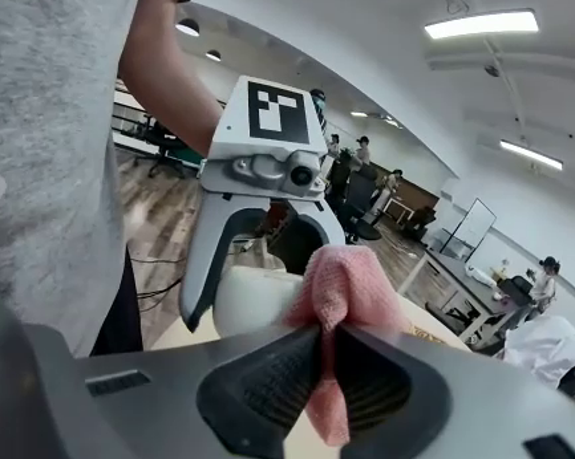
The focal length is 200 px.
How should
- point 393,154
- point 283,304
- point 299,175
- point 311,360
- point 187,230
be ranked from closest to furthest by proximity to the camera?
point 311,360 → point 283,304 → point 299,175 → point 187,230 → point 393,154

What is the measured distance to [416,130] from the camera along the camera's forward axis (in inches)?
122.52

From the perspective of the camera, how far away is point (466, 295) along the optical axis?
1.103m

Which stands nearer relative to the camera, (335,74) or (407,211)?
(335,74)

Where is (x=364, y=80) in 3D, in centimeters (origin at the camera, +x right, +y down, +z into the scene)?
(111.2, -239.2, 255.7)

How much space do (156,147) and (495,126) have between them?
610.6 cm

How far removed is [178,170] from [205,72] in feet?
12.654

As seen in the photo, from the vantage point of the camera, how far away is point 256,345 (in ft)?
0.246

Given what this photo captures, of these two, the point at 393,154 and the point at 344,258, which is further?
the point at 393,154

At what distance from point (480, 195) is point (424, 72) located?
3.160 meters

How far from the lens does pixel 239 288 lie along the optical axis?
116mm

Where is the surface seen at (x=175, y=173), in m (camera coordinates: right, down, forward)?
(-1.530, -0.739, 2.610)

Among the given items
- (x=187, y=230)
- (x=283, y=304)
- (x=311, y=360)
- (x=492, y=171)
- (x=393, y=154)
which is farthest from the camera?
(x=393, y=154)

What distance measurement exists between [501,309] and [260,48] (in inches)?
240.85

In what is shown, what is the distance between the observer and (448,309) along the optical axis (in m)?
2.188

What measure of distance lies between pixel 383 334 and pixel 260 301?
0.212 feet

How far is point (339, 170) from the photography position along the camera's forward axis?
8.887 feet

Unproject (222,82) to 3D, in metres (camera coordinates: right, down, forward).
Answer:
(-1.874, -3.783, 4.618)

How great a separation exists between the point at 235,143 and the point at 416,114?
4.229 m

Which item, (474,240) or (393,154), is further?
(393,154)

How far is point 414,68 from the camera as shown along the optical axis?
7.868 feet

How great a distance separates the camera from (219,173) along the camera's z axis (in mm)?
152

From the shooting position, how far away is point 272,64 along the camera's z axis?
4009 millimetres
